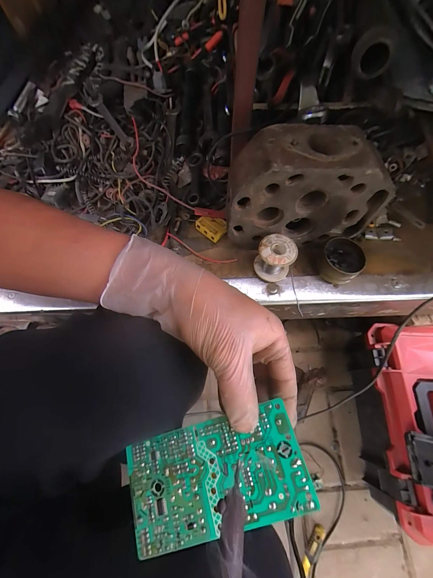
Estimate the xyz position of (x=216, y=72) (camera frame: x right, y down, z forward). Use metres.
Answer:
(0.000, -0.451, 0.519)

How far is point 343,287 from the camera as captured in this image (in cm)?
39.2

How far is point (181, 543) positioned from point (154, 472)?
4.3 cm

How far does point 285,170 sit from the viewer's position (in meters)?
0.274

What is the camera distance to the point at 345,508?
0.535m

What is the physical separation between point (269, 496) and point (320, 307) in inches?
12.07

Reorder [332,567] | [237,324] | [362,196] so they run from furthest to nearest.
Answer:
1. [332,567]
2. [362,196]
3. [237,324]

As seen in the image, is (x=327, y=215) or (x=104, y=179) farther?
(x=104, y=179)

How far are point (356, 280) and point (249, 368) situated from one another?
30.5 centimetres

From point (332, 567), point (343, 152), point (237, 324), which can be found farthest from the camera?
point (332, 567)

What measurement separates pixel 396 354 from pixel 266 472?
45.0 cm

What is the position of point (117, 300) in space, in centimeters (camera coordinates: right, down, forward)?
(-7.5, 0.9, 18.8)

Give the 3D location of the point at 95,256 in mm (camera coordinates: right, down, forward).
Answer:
(-94, -25, 192)

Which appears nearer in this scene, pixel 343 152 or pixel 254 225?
pixel 343 152

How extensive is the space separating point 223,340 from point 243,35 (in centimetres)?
35.0

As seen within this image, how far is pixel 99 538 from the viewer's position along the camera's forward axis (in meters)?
0.244

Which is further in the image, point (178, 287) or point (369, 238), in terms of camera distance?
point (369, 238)

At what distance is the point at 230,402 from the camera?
0.535 feet

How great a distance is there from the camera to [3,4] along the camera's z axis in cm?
57.9

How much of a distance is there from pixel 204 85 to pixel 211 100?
0.131 feet

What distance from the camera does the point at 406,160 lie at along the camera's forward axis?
446 mm

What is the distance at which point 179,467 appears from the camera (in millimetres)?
176

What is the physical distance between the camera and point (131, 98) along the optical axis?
1.586 feet
